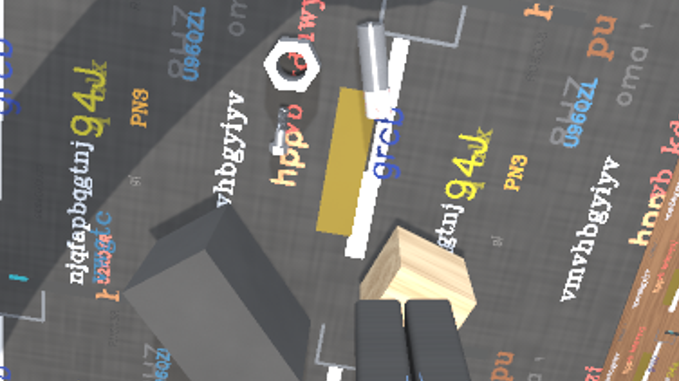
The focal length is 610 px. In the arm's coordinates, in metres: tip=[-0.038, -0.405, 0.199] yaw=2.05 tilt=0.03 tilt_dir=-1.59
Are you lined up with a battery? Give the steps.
Battery: pixel (374, 69)
Going straight down, the gripper lands at: (380, 79)
Offset right in the image ≈ -0.003 m
Offset up in the image ≈ 0.005 m
Image right, in the arm's axes = (cos(yaw), sin(yaw)) = (cos(2.05), sin(2.05)) = (-0.461, 0.887)
Image up, in the arm's axes = (-sin(yaw), cos(yaw)) = (-0.887, -0.461)
Move = offset right × image right + offset up × image up = -0.003 × (-0.461, 0.887) + 0.005 × (-0.887, -0.461) = (-0.003, -0.005) m
Target = tip + move = (-0.038, -0.405) + (-0.003, -0.005) = (-0.041, -0.410) m
Length of the move = √((-0.003)² + (-0.005)²) = 0.006 m
Lined up (within 0.02 m)? 0.006 < 0.02, so yes
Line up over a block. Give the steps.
Block: pixel (223, 313)
Going straight down, the gripper lands at: (380, 79)
Offset right in the image ≈ -0.082 m
Offset up in the image ≈ -0.115 m
Image right, in the arm's axes = (cos(yaw), sin(yaw)) = (cos(2.05), sin(2.05)) = (-0.461, 0.887)
Image up, in the arm's axes = (-sin(yaw), cos(yaw)) = (-0.887, -0.461)
Move = offset right × image right + offset up × image up = -0.082 × (-0.461, 0.887) + (-0.115) × (-0.887, -0.461) = (0.140, -0.020) m
Target = tip + move = (-0.038, -0.405) + (0.140, -0.020) = (0.102, -0.425) m
Length of the move = √(0.140² + (-0.020)²) = 0.141 m
Lined up before the move (within 0.02 m)? 0.141 ≥ 0.02, so no
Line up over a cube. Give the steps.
Cube: pixel (419, 275)
Going straight down, the gripper lands at: (380, 79)
Offset right in the image ≈ 0.021 m
Offset up in the image ≈ -0.099 m
Image right, in the arm's axes = (cos(yaw), sin(yaw)) = (cos(2.05), sin(2.05)) = (-0.461, 0.887)
Image up, in the arm's axes = (-sin(yaw), cos(yaw)) = (-0.887, -0.461)
Move = offset right × image right + offset up × image up = 0.021 × (-0.461, 0.887) + (-0.099) × (-0.887, -0.461) = (0.078, 0.064) m
Target = tip + move = (-0.038, -0.405) + (0.078, 0.064) = (0.040, -0.341) m
Length of the move = √(0.078² + 0.064²) = 0.101 m
Lined up before the move (within 0.02 m)? 0.101 ≥ 0.02, so no
